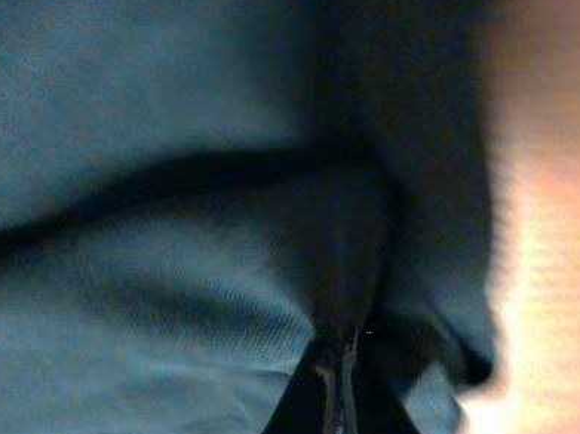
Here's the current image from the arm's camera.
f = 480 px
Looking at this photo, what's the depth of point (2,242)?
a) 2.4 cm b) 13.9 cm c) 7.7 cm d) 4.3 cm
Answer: b) 13.9 cm
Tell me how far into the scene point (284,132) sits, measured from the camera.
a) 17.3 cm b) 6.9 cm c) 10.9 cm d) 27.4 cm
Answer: c) 10.9 cm
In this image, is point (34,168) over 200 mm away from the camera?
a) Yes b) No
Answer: b) No
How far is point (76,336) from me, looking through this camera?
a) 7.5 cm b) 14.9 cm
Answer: b) 14.9 cm
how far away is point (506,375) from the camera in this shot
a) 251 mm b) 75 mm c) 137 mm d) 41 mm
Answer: c) 137 mm
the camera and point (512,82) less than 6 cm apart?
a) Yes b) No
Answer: b) No
